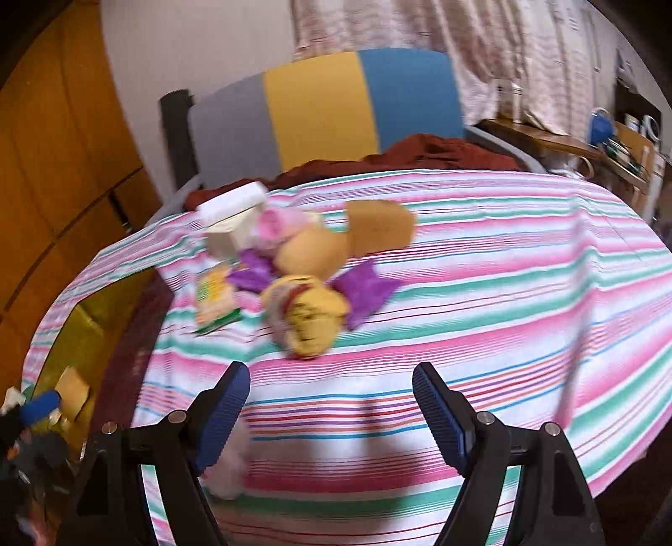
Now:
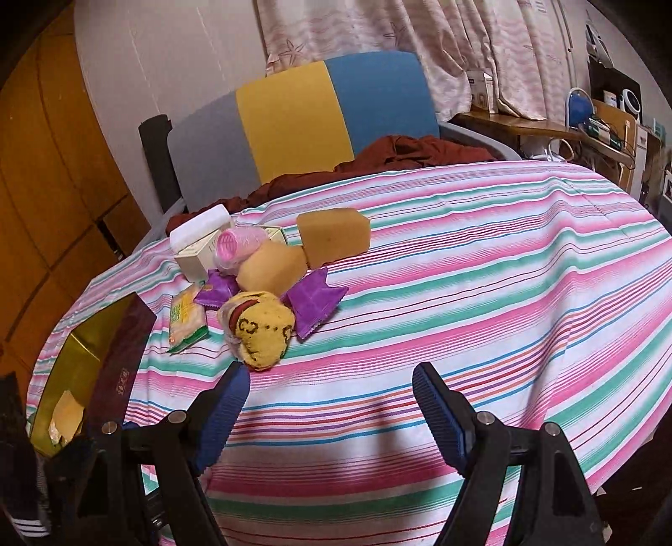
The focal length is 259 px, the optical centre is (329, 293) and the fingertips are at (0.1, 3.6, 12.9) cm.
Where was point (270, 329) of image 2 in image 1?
[326, 316]
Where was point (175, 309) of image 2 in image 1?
[202, 287]
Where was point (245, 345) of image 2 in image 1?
[298, 332]
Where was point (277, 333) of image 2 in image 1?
[331, 321]
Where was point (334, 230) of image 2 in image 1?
[381, 220]
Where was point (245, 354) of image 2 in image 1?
[294, 341]
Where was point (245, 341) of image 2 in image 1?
[298, 327]
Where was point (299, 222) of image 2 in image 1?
[348, 209]
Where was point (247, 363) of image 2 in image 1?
[293, 352]
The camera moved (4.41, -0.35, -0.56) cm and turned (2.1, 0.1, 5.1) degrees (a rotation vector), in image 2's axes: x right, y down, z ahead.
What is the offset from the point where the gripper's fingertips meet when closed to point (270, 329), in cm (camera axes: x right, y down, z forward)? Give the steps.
In image 1: (326, 316)
Lens distortion: small
Without the rotation = (326, 316) rotated by (-2.1, -0.1, -5.1) degrees = (328, 326)
Parallax in x = 328 - 270 = 58 px
Pixels from centre = 328 - 329 = -1 px
Depth = (focal length * move right - pixels from centre * move ahead) / parallax = (259 * 4.41 - (-1) * (-0.56)) / 58 = (1142.19 - 0.56) / 58 = 1141.63 / 58 = 19.7 cm
Right of the camera = (x - centre x) * depth / focal length = (270 - 329) * 19.7 / 259 = -4.5 cm
Down from the camera = (y - centre y) * depth / focal length = (329 - 293) * 19.7 / 259 = 2.7 cm
From the fingertips = (right, down, depth) - fingertips = (-4.5, 2.7, 19.7) - (0.1, 3.6, 12.9) = (-4.6, -0.9, 6.8) cm
Between the fingers? no
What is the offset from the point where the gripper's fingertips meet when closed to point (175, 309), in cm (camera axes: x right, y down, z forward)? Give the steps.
In image 1: (202, 287)
Lens distortion: too large to triangulate
Estimated depth: about 28.3 cm
Right of the camera: about -19.4 cm
Down from the camera: about 2.0 cm
From the fingertips = (right, down, depth) - fingertips = (-19.4, 2.0, 28.3) - (0.1, 3.6, 12.9) = (-19.5, -1.6, 15.4) cm
Between the fingers? no
